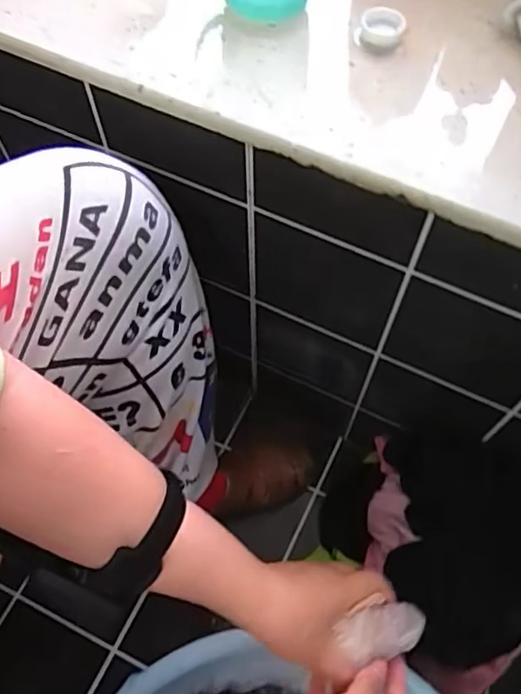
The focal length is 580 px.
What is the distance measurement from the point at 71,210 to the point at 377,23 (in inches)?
11.44

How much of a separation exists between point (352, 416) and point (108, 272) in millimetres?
490

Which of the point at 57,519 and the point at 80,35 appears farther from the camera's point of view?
the point at 80,35

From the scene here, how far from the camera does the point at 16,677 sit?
817 millimetres

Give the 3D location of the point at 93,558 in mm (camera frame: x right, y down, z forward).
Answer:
(-106, 137, 372)

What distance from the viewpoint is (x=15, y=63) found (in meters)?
0.496

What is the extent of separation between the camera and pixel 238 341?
0.764 metres

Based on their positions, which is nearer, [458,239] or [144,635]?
[458,239]

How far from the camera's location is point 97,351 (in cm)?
45.0

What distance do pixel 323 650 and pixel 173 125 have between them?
1.400 ft

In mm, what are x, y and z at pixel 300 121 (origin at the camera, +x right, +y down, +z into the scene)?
(31, -170, 445)

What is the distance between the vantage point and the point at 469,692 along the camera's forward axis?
64.7 cm

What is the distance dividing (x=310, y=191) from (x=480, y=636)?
54.6cm

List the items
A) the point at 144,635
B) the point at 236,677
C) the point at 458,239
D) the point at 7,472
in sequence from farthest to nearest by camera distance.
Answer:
the point at 144,635 > the point at 236,677 > the point at 458,239 > the point at 7,472

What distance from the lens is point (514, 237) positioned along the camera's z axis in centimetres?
39.8

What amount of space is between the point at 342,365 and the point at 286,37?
1.091ft

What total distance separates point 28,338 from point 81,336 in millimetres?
37

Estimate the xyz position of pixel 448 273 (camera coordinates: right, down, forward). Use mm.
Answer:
(152, -58, 464)

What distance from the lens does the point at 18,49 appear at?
483mm

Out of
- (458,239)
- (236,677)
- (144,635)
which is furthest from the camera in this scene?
(144,635)

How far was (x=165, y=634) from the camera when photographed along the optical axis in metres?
0.711

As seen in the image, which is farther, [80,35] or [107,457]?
[80,35]

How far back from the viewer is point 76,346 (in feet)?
1.432
